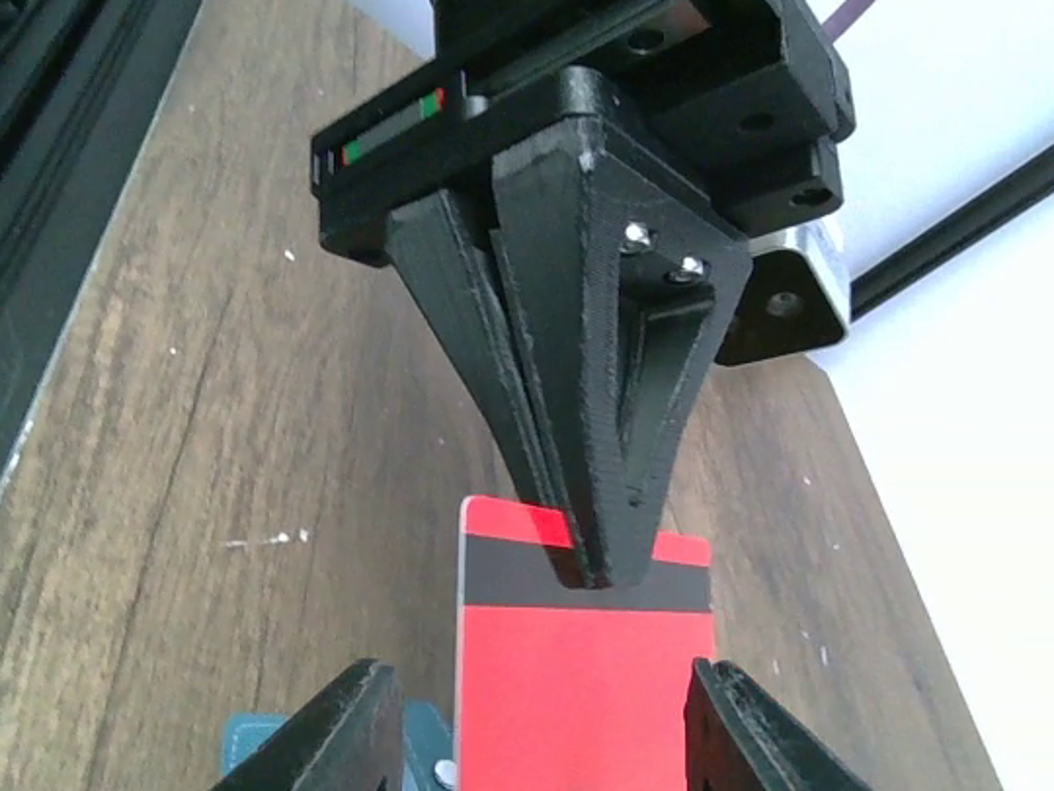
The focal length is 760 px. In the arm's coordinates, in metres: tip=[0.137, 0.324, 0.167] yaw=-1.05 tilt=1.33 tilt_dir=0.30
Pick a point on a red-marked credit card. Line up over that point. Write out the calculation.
Red-marked credit card: at (572, 674)
Where the gripper would land: (434, 762)
Gap right in the image ~ 0.025 m
Gap up in the image ~ 0.021 m
Image right, in the arm's axes = (cos(yaw), sin(yaw)) = (cos(-1.05), sin(-1.05)) = (0.498, -0.867)
Image up, in the arm's axes = (-sin(yaw), cos(yaw)) = (0.867, 0.498)
Move = gap right * image right + gap up * image up = 0.025 * (0.498, -0.867) + 0.021 * (0.867, 0.498) = (0.031, -0.011) m
Target = tip + move = (0.137, 0.324) + (0.031, -0.011) = (0.168, 0.313) m
Length of the move = sqrt(0.031**2 + (-0.011)**2) = 0.033 m
Lined up to begin with (within 0.02 m)? 0.033 >= 0.02, so no
